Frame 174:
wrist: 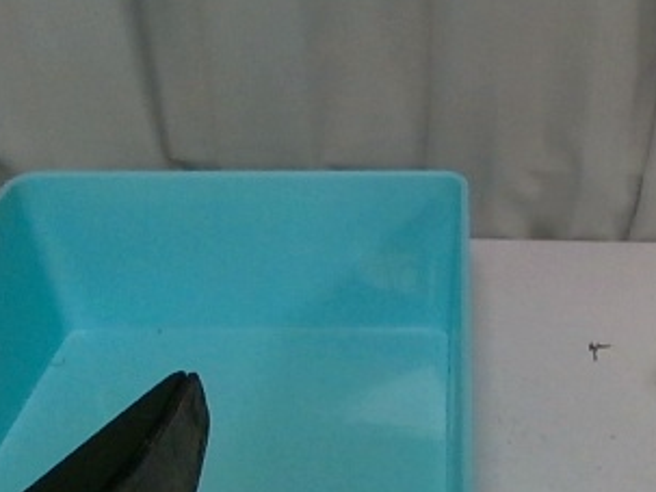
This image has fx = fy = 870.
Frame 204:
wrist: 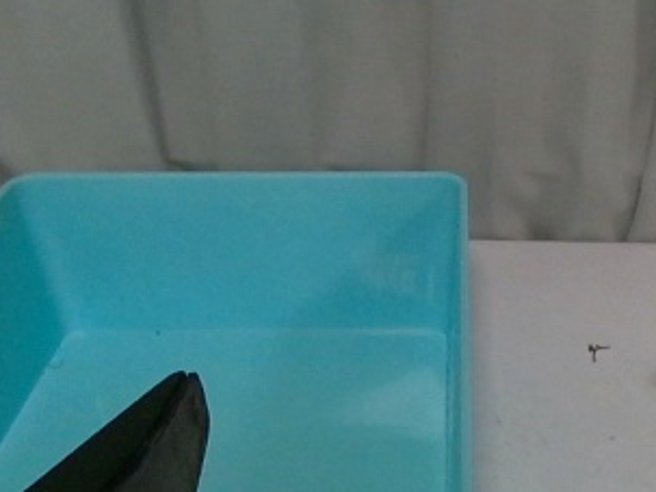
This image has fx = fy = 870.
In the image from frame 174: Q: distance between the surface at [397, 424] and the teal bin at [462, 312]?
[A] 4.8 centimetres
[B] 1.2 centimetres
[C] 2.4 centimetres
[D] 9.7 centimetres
D
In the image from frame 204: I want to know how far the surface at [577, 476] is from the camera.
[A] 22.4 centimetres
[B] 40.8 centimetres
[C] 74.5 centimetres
B
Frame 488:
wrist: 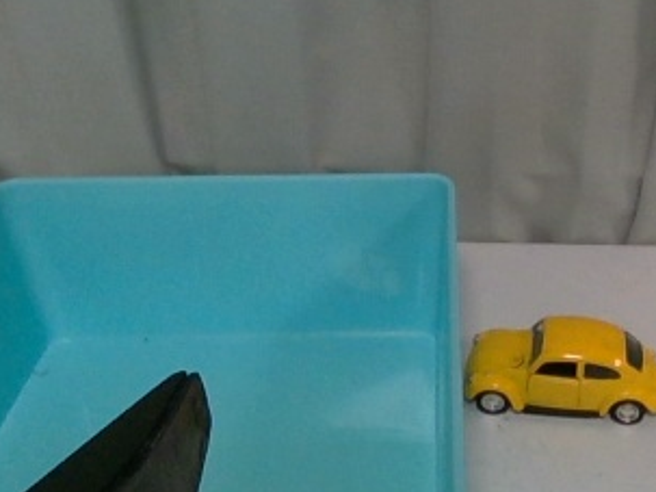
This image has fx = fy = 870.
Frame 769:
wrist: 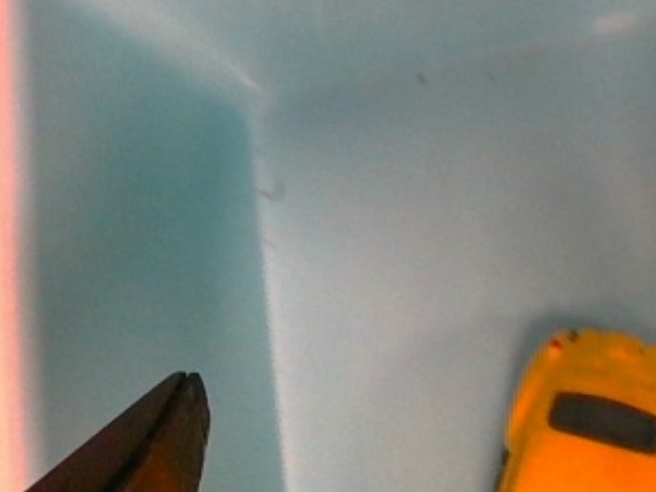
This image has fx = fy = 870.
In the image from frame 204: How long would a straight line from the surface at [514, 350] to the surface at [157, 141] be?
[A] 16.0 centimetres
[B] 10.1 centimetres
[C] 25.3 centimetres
C
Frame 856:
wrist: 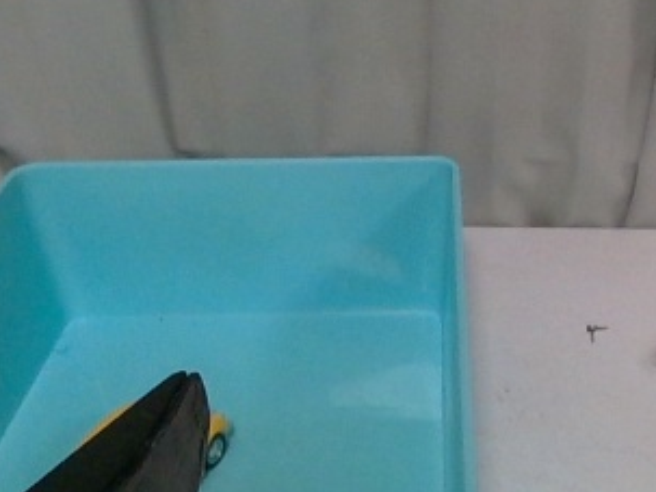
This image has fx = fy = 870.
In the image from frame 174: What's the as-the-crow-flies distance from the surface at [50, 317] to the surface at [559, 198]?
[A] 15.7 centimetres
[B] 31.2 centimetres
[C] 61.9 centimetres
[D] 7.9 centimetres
B
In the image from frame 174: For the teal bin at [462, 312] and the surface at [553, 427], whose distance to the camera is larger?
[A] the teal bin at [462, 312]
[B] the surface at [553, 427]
B
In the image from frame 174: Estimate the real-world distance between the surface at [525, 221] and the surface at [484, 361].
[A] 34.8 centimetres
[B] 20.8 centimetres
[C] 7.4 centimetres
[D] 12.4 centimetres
D
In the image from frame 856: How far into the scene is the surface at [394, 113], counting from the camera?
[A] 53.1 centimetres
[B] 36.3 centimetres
A
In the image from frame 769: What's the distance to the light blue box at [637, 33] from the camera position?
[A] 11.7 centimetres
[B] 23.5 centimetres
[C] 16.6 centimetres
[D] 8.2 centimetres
B
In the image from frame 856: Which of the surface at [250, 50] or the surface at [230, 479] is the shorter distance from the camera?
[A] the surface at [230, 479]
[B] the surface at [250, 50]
A
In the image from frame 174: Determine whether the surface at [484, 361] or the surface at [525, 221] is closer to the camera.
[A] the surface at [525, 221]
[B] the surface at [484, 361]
B
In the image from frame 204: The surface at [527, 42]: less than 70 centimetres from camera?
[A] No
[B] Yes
B
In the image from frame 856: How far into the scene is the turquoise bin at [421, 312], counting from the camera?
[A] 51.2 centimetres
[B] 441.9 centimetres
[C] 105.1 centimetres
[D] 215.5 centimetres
A
